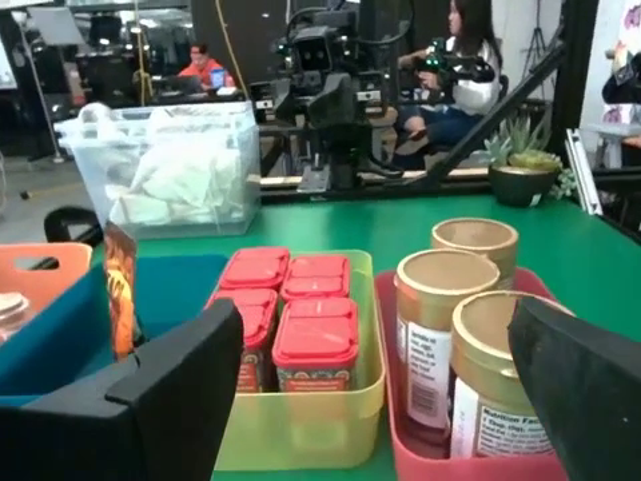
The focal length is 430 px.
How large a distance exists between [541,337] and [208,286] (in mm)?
381

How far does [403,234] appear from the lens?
0.684 m

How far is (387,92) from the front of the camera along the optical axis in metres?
0.542

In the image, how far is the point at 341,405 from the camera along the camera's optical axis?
0.241m

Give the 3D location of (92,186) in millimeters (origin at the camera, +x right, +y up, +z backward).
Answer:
(-356, 85, -689)

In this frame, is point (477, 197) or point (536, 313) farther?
point (477, 197)

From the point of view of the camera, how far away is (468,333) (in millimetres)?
197

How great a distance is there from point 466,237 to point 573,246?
397 mm

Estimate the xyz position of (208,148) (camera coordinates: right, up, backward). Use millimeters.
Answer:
(-170, 140, -671)

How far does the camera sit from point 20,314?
36.5cm

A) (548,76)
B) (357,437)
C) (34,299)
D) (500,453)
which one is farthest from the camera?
(548,76)

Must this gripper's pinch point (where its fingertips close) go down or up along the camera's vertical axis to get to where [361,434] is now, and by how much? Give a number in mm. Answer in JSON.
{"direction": "down", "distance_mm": 96}

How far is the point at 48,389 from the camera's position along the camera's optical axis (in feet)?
1.073

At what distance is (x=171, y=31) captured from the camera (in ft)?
11.118

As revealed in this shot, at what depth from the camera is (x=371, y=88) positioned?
0.541 m

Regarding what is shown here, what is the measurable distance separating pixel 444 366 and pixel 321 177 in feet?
2.200

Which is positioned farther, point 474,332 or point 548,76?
point 548,76

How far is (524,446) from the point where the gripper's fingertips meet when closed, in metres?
0.143

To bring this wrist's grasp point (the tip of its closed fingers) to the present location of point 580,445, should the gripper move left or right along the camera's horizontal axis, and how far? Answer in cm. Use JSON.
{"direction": "right", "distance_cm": 3.4}

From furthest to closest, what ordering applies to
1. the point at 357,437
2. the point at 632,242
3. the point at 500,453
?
the point at 632,242 > the point at 357,437 > the point at 500,453

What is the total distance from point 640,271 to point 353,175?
1.611 feet

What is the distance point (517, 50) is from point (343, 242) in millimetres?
3596

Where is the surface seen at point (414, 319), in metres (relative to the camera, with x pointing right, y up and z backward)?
(0.056, -0.047, -0.254)

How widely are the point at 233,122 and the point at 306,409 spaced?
530mm

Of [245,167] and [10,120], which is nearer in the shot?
[245,167]

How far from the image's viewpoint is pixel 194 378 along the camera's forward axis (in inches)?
3.05

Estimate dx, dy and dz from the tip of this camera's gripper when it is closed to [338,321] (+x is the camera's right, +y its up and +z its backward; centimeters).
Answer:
(-0.3, -2.7, -14.5)
